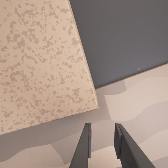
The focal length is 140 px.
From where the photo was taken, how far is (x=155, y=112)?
0.12 metres

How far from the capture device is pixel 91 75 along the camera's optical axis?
11.2cm

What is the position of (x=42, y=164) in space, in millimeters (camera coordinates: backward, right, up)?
(-132, -39, -76)

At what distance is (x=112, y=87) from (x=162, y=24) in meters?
0.06

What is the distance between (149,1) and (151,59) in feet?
0.14

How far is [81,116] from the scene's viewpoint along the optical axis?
0.12 meters

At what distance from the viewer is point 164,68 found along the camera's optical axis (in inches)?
4.21

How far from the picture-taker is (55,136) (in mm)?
124

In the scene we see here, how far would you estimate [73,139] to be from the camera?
124mm

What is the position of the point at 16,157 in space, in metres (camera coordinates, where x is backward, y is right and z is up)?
(-0.131, -0.063, -0.069)

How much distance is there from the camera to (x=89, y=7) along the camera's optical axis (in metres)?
0.10

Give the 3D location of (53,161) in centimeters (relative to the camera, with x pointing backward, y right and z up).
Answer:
(-13.1, -2.9, -7.3)

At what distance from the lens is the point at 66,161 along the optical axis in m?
0.13

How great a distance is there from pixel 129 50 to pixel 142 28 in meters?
0.02

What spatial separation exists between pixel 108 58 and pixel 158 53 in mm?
39

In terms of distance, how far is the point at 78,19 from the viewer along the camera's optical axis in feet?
0.33

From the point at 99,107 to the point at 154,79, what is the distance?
50 millimetres
